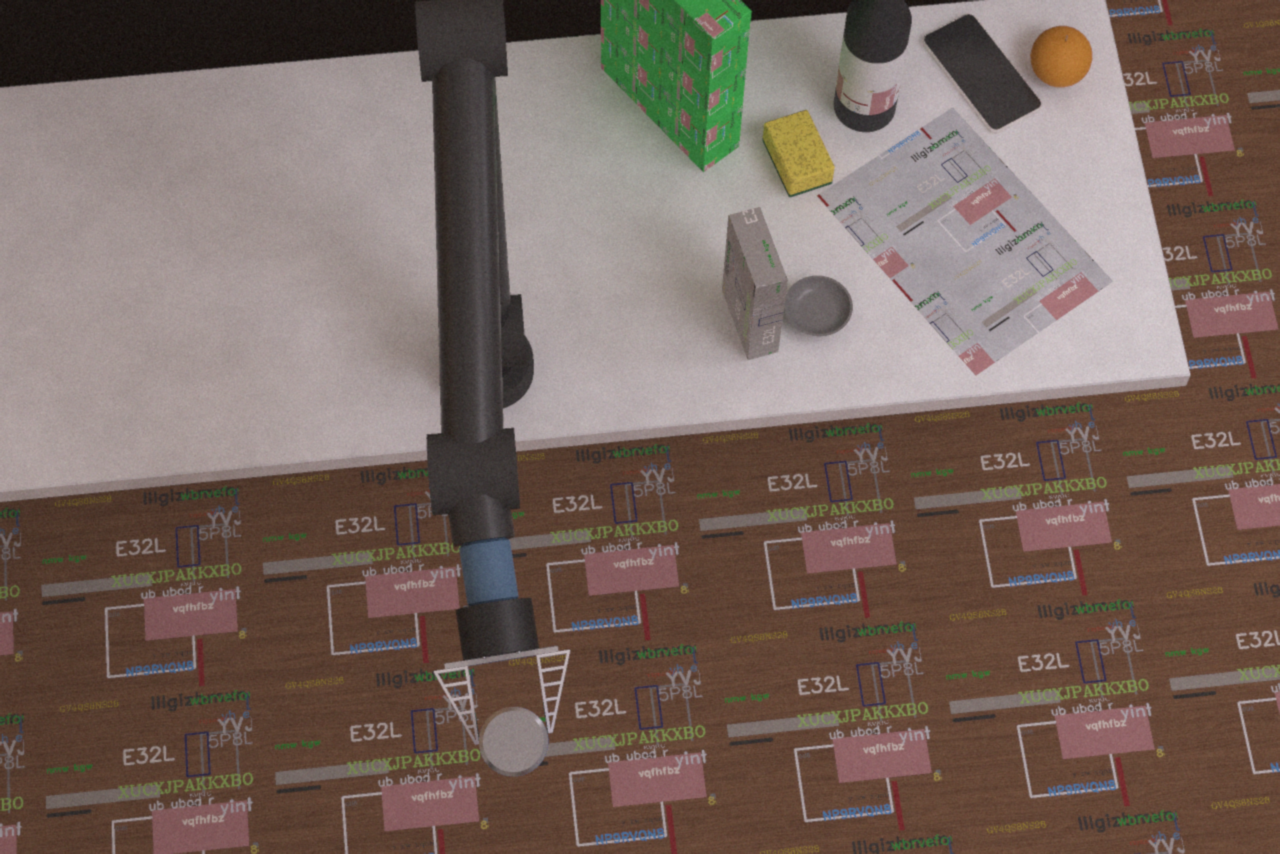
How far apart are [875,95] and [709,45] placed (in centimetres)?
28.1

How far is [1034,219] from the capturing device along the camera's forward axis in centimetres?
318.7

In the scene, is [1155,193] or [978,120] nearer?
[978,120]

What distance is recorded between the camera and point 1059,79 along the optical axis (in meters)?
3.225

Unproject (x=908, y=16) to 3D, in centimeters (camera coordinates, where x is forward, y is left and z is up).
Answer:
(307.2, -30.7, 46.9)

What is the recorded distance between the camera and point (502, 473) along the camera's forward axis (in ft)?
8.563

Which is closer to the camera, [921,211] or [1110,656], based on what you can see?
[921,211]

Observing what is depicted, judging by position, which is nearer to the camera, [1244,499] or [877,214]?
[877,214]

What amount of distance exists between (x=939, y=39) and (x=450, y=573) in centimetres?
99.0

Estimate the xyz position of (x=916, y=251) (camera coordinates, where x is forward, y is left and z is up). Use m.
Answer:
(3.166, -0.326, 0.207)

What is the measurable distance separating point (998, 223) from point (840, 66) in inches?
10.39

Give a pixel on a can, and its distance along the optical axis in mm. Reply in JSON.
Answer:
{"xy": [513, 741], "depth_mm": 2558}

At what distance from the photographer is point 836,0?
371.1 centimetres

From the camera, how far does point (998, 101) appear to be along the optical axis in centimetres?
324.8

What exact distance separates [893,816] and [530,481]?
0.680 meters

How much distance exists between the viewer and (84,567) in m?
3.653

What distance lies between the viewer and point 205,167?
3203mm

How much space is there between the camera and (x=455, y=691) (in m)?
3.584

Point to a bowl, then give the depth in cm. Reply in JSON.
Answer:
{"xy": [818, 305], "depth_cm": 312.9}
